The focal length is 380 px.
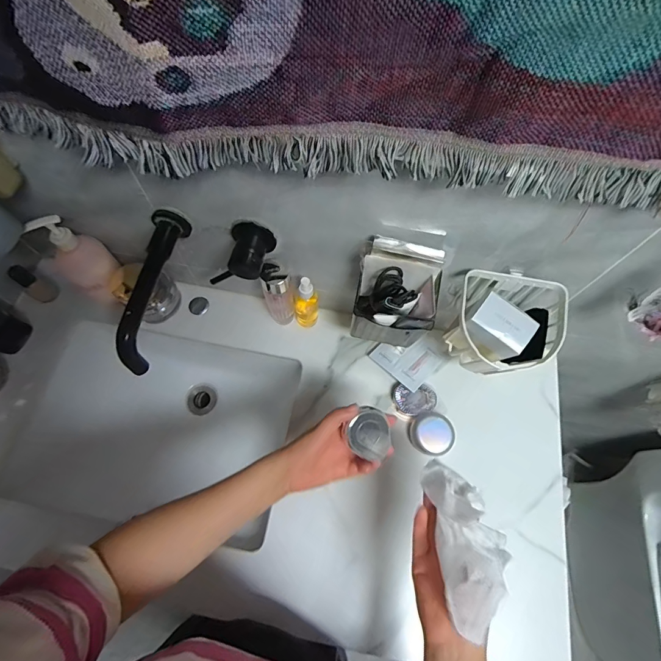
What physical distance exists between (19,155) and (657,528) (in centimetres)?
136.2

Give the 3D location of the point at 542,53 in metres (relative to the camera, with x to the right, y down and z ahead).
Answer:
(0.130, -0.170, 0.232)

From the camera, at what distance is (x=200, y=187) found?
1.441 ft

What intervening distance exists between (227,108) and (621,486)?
1259mm

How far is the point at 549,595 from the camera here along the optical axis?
532 mm

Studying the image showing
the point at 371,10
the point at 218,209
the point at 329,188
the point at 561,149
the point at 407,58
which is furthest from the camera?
the point at 218,209

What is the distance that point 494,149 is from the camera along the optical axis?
0.29 m

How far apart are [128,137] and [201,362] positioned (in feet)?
1.50

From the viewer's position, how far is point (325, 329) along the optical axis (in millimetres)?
648

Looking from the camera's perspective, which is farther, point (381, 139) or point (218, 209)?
point (218, 209)

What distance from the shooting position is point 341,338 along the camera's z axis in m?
0.64

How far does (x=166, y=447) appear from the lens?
0.67 m

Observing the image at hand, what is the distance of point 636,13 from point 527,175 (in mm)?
111

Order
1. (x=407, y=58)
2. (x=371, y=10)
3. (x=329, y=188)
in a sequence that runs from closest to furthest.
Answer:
(x=371, y=10) < (x=407, y=58) < (x=329, y=188)

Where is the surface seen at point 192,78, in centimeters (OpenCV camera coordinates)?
(-9.2, -16.8, 25.2)

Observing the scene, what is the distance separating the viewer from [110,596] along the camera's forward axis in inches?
12.25

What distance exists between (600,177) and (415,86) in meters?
0.17

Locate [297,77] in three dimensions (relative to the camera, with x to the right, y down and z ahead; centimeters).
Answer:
(-2.2, -17.4, 25.9)

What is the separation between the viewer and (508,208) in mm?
383

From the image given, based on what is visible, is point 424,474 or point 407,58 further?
point 424,474

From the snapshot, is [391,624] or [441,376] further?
[441,376]

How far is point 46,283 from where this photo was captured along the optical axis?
0.55 metres

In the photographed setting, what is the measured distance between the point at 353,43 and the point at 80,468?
66.3 centimetres
